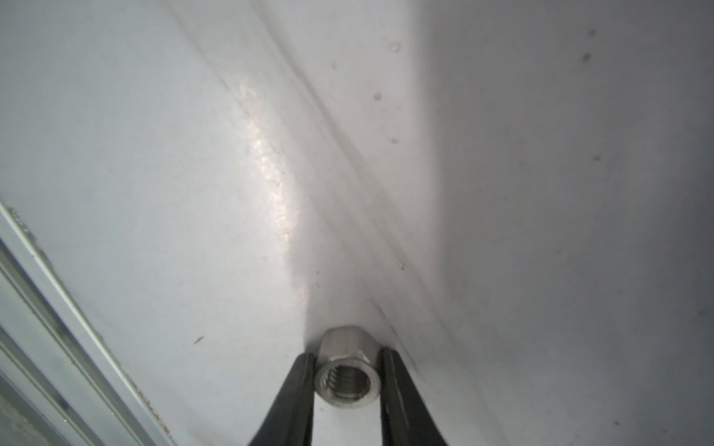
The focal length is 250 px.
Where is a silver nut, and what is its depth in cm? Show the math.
Pixel: (348, 383)
Endpoints: (347, 326), (347, 407)
Span in pixels = 407 - 326 = 81 px
True span ≈ 2.7 cm
Distance = focal length * true span / span in pixels = 250 * 2.7 / 81 = 8.3 cm
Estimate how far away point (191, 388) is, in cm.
10.7
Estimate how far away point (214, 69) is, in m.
0.06
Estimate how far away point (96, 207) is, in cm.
7.8
